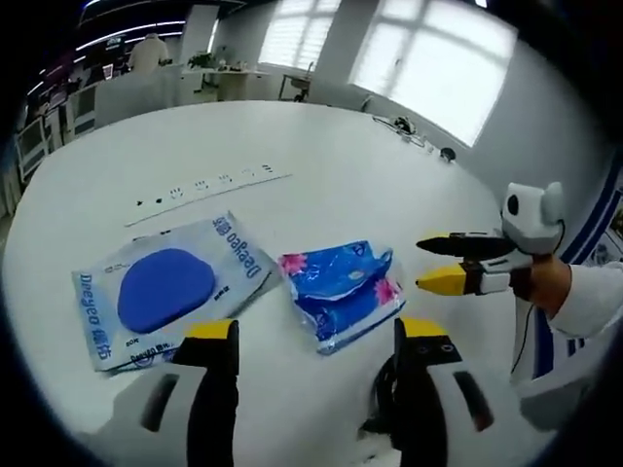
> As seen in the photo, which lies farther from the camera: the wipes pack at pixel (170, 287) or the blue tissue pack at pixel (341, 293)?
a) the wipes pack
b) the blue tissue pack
b
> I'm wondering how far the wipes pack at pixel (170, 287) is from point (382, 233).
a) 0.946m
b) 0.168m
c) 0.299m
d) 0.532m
c
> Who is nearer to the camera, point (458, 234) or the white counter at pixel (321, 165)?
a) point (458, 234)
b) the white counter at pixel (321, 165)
a
